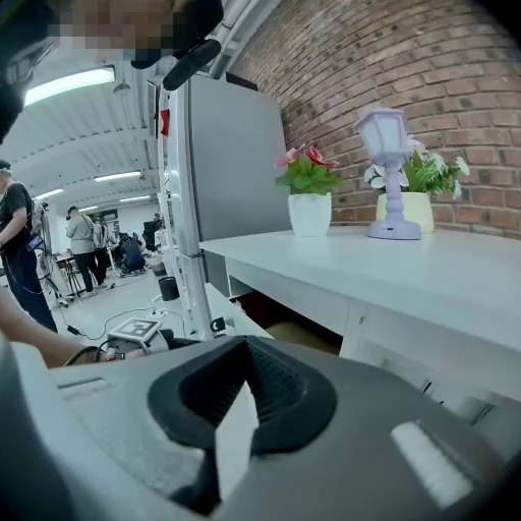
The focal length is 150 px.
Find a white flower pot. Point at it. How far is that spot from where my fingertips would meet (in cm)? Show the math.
Where the fingertips would meet: pixel (236, 333), depth ≈ 10.7 cm
White flower pot: pixel (309, 211), depth ≈ 22.1 cm
Forward = object depth - fingertip depth = 22.1 - 10.7 = 11.4 cm
Right of the fingertips ≈ 10.5 cm
Down from the fingertips ≈ -13.1 cm
Total distance = √(forward² + right² + down²) = √(11.4² + 10.5² + (-13.1)²) = 20.3 cm
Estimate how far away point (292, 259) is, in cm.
11.6
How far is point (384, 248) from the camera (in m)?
0.117
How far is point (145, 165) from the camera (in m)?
3.223
